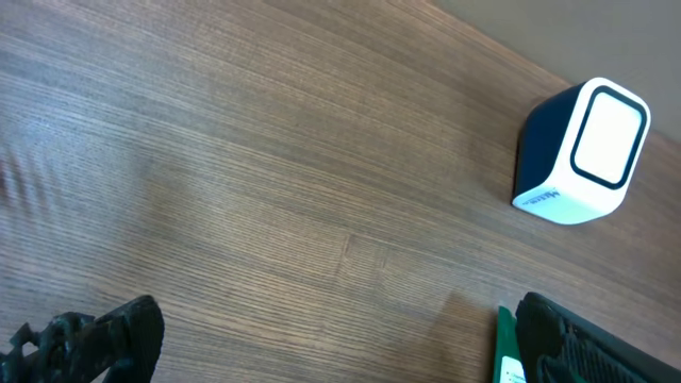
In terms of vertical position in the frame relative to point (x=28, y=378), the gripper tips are further up.
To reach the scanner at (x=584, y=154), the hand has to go right.
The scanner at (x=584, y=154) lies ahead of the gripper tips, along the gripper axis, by 22.4 cm.
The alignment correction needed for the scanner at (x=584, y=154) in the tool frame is 22.1 cm right and 3.4 cm down.
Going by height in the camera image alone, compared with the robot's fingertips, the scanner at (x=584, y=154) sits higher.
